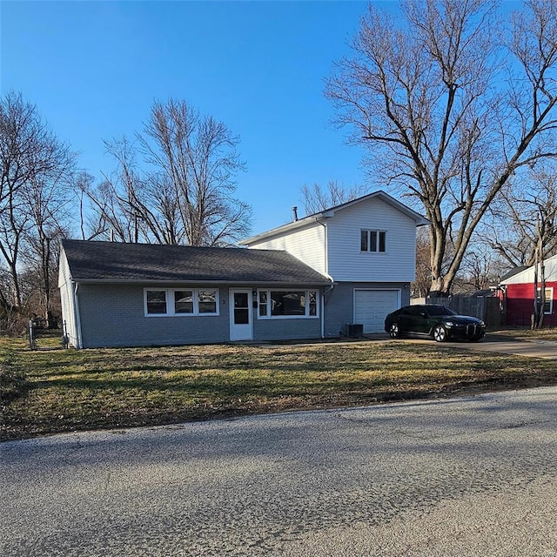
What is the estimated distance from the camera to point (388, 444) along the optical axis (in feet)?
15.7

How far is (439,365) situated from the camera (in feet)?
34.7

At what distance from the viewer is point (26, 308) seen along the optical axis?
1105 inches

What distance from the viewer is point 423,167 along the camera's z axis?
2488 centimetres

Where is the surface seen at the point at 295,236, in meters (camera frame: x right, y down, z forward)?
(0.84, -2.08, 20.91)

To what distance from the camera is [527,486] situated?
3.66 m

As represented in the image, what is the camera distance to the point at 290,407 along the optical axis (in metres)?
6.60

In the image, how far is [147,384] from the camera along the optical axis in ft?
26.8

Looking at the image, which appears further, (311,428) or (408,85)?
(408,85)

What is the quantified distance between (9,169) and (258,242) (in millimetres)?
15266

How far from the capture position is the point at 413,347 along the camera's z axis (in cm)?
1428

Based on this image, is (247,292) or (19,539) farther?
(247,292)

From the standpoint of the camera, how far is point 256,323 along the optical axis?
56.9 feet

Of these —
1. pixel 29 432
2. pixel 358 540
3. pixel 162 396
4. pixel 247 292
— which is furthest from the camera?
pixel 247 292

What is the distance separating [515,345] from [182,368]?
12.1 metres

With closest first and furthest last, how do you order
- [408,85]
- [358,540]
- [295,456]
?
[358,540]
[295,456]
[408,85]

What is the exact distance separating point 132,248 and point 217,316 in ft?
17.2

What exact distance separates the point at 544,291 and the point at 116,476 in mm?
25442

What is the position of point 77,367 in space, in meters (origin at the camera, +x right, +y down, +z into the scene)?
(-4.86, 2.15, 10.23)

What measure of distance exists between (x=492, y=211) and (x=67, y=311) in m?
24.1

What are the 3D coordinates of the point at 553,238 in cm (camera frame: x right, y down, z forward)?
(2256, -324, 3472)

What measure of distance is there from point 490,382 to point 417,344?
6809 millimetres

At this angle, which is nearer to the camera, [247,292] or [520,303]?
[247,292]
